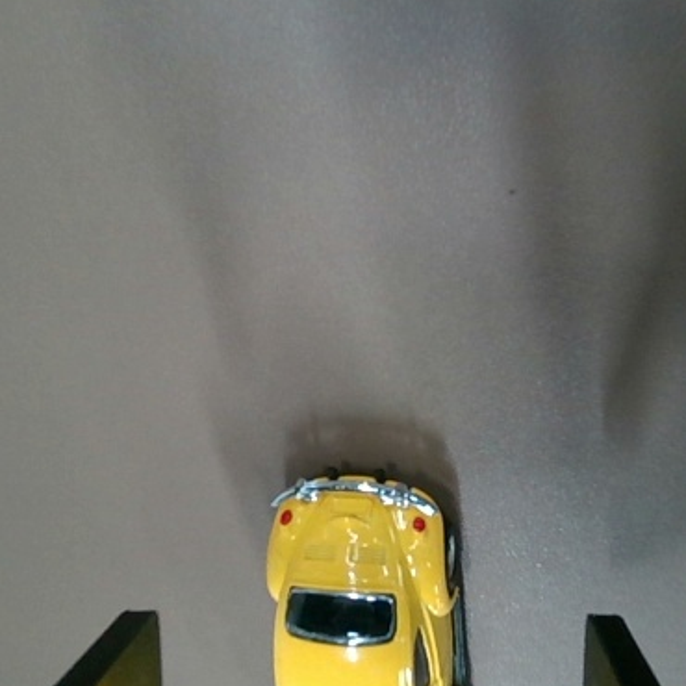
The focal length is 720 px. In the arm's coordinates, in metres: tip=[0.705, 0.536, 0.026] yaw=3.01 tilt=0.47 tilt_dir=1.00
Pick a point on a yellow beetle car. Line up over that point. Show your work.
Yellow beetle car: pixel (371, 666)
Spot straight below the gripper: (376, 630)
Offset right in the image ≈ 0.001 m
Offset up in the image ≈ -0.006 m
Image right, in the arm's axes = (cos(yaw), sin(yaw)) = (cos(3.01), sin(3.01)) = (-0.991, 0.131)
Image up, in the arm's axes = (-sin(yaw), cos(yaw)) = (-0.131, -0.991)
Move = offset right * image right + offset up * image up = 0.001 * (-0.991, 0.131) + (-0.006) * (-0.131, -0.991) = (0.000, 0.006) m
Goal = tip + move = (0.705, 0.536) + (0.000, 0.006) = (0.705, 0.542) m
Length of the move = sqrt(0.000^2 + 0.006^2) = 0.006 m
Lined up before moving (within 0.02 m)? 0.006 < 0.02, so yes
